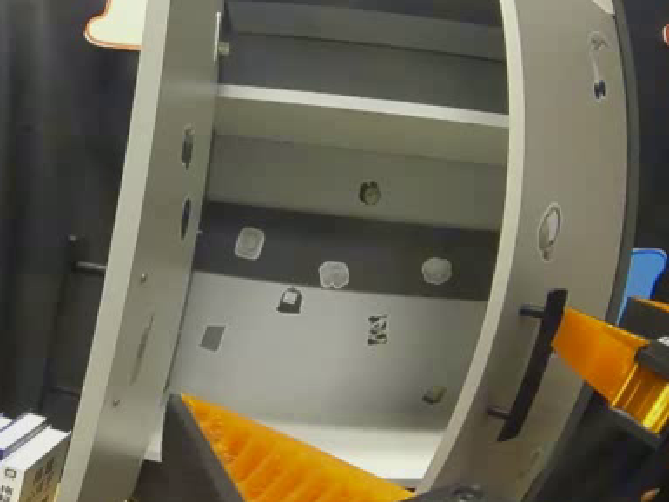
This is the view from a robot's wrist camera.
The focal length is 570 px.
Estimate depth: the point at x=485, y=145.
0.705 m
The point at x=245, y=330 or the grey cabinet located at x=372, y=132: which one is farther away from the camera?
the point at x=245, y=330
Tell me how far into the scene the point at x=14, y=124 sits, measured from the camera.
0.799 m
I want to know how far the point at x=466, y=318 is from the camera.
0.860 m
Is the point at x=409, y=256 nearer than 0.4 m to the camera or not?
no
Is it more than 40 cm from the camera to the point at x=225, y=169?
yes
